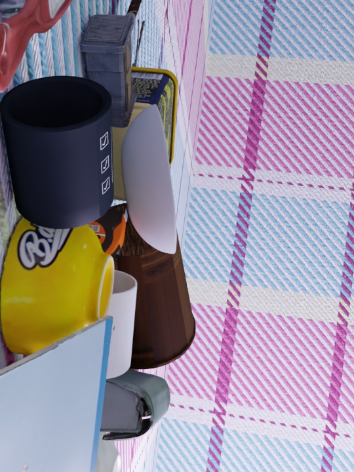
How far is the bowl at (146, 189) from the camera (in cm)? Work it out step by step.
Edges: (148, 107), (165, 253)
Physical size ≈ 14.8 cm
Size in the image = √((165 - 148)² + (253 - 107)²) = 147 px
Focal length ≈ 600 px
Distance from the camera = focal length × physical size / size in the image = 600 × 14.8 / 147 = 60.4 cm
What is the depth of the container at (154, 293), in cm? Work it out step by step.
Edges: (128, 219), (151, 368)
Physical size ≈ 18.3 cm
Size in the image = √((151 - 128)² + (368 - 219)²) = 151 px
Distance from the camera = focal length × physical size / size in the image = 600 × 18.3 / 151 = 72.7 cm
